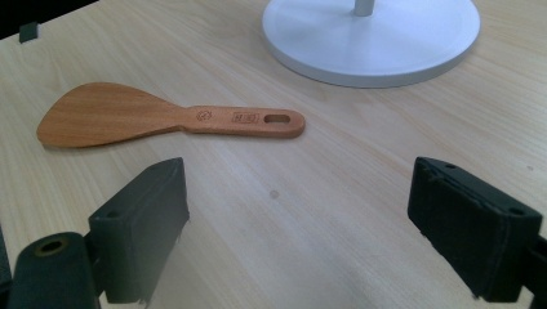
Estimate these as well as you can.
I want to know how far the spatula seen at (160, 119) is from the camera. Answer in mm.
Roughly 226 millimeters.
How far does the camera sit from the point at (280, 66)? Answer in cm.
Looks like 26.2 centimeters.
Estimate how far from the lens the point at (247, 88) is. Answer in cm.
Maybe 24.9 centimeters.
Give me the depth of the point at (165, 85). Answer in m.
It's 0.263 meters away.
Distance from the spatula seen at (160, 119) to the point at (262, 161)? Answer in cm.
Approximately 9.4 centimeters.
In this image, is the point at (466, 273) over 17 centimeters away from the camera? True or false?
False.
